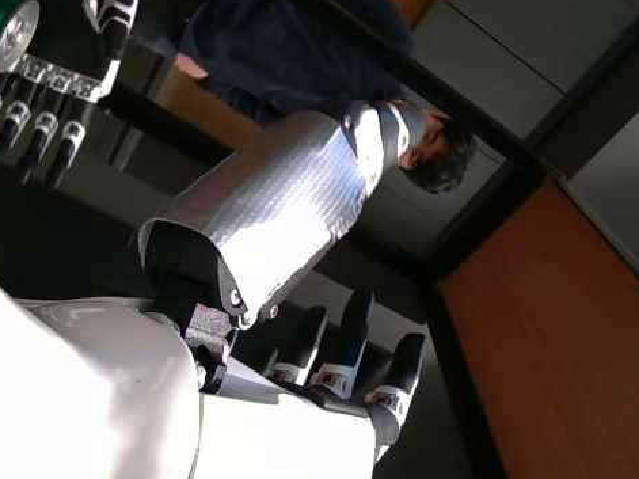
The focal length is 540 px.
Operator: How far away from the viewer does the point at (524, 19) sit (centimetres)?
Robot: 235.3 centimetres
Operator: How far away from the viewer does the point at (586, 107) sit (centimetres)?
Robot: 250.0 centimetres
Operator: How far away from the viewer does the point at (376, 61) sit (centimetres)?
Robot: 81.6 centimetres
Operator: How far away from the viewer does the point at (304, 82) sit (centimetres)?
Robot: 128.0 centimetres
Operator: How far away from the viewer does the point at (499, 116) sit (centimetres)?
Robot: 260.7 centimetres
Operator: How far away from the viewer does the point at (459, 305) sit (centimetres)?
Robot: 95.7 centimetres
